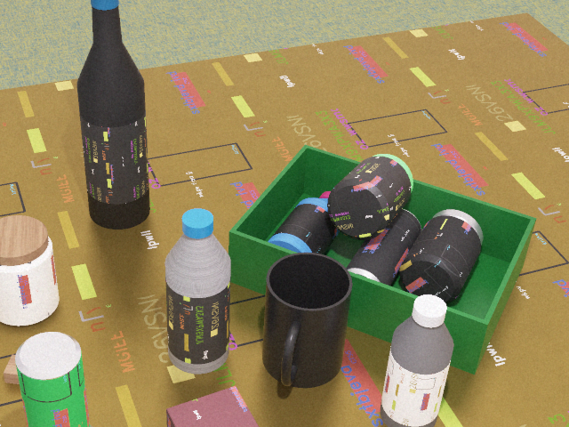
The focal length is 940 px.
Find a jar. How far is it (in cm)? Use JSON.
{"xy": [370, 197], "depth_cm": 103.2}
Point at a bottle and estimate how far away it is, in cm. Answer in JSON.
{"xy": [113, 125], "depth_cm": 106.8}
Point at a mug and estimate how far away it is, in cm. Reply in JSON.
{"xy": [302, 326], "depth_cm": 92.2}
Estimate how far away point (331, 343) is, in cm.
94.8
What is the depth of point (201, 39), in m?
3.466
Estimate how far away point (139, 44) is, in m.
3.410
